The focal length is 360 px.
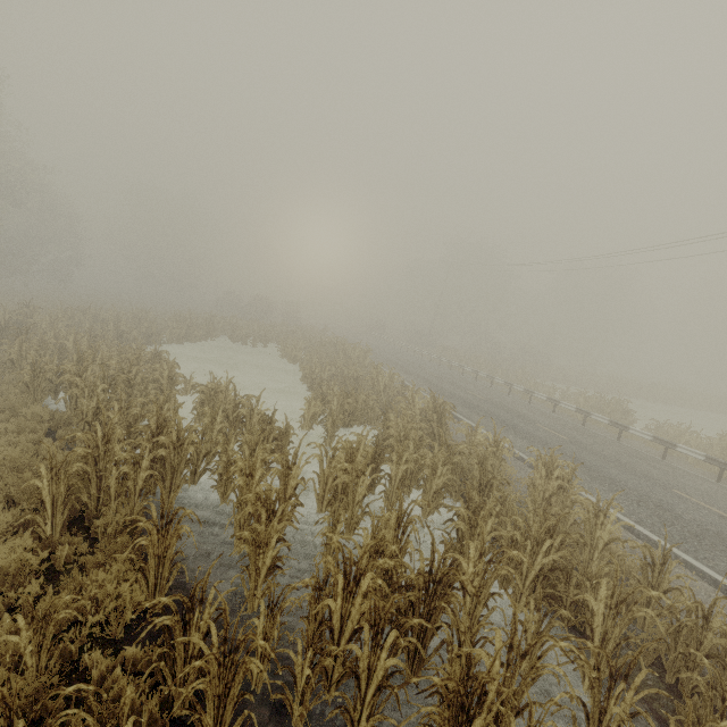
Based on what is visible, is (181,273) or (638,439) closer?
(638,439)

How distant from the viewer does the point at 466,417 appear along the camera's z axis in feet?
53.8

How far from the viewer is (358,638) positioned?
170 inches

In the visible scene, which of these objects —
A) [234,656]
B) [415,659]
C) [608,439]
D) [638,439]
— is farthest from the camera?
[638,439]

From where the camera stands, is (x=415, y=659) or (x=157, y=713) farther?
(x=415, y=659)

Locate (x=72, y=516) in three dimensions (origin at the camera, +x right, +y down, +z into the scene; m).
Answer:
(-4.92, 2.58, 6.14)

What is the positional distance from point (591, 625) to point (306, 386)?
640 inches

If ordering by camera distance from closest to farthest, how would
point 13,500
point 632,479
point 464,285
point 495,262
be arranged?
point 13,500
point 632,479
point 495,262
point 464,285

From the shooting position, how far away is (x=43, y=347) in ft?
41.1

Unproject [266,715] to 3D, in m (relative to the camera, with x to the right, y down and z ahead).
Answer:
(-1.06, 3.82, 3.95)

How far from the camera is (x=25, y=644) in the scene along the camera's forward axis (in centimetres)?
329

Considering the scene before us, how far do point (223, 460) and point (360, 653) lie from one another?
4751 mm

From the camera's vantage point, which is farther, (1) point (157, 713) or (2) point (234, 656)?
(1) point (157, 713)

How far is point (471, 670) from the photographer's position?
12.2 feet

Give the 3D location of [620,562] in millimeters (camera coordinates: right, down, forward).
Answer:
(5004, 3878, 7070)

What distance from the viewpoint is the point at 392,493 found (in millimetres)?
8492

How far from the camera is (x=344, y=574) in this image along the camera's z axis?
13.5 feet

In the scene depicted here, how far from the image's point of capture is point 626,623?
15.2ft

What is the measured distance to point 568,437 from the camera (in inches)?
607
